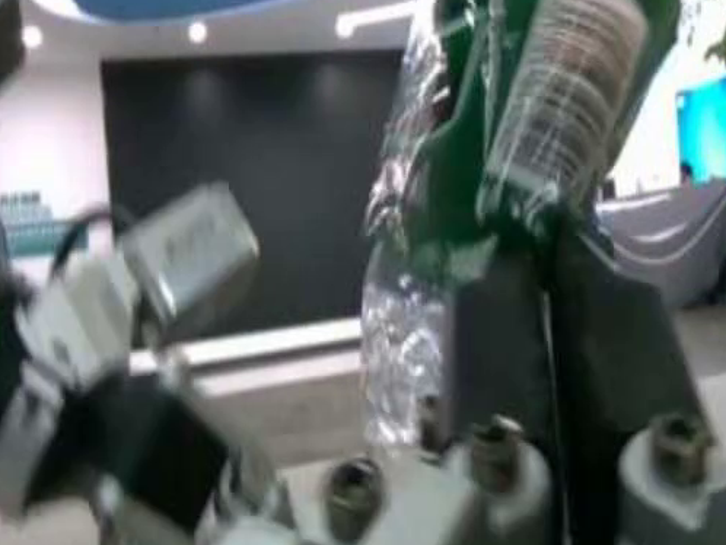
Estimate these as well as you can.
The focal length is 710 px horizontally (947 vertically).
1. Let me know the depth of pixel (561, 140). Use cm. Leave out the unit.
13.1
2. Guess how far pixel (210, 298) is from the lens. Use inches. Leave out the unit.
9.8
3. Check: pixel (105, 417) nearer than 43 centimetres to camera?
yes
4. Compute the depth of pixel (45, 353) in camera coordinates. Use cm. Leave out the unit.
21.5
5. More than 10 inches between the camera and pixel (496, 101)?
no
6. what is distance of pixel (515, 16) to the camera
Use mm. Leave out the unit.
134
